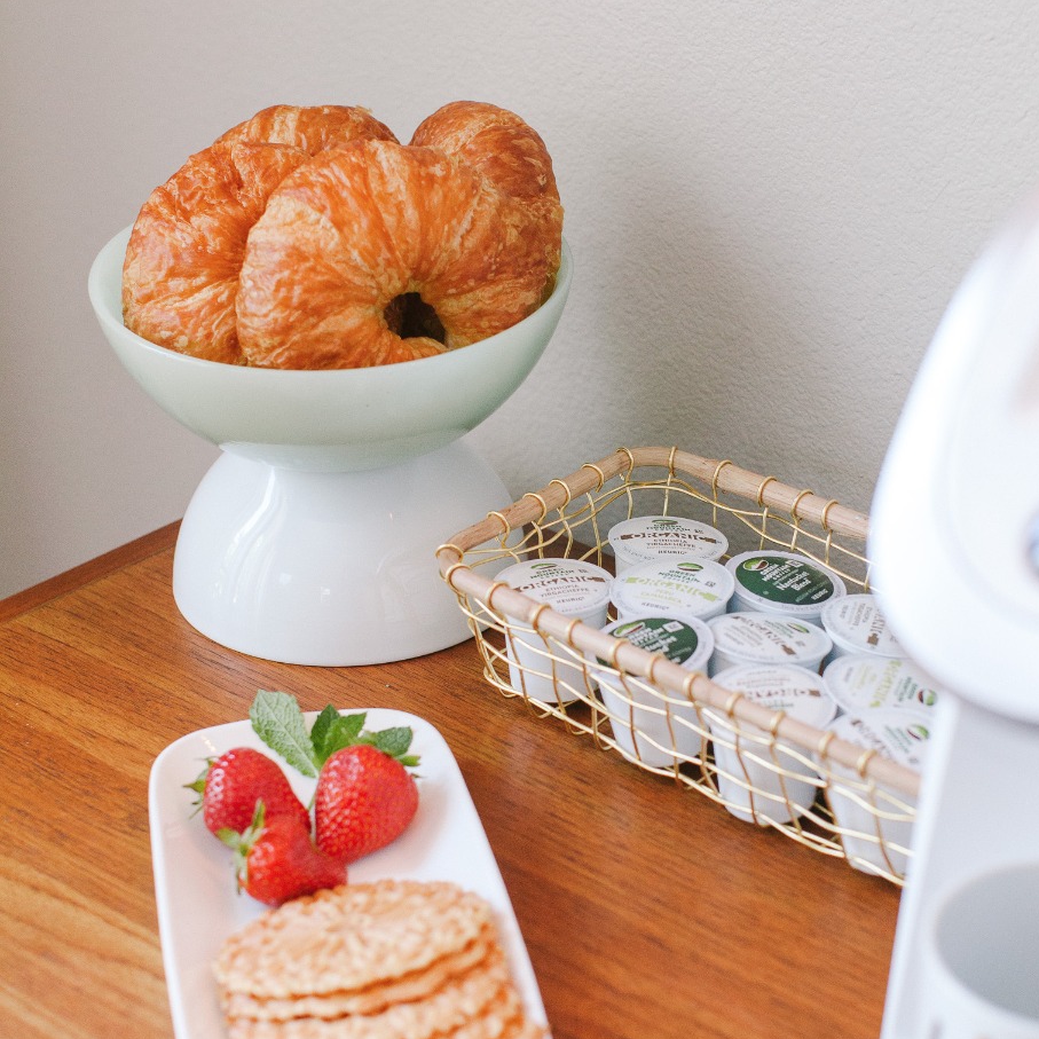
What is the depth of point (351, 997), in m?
0.53
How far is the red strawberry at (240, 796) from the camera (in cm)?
65.4
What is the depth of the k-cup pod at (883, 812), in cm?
64.7
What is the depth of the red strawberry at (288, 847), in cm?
61.5
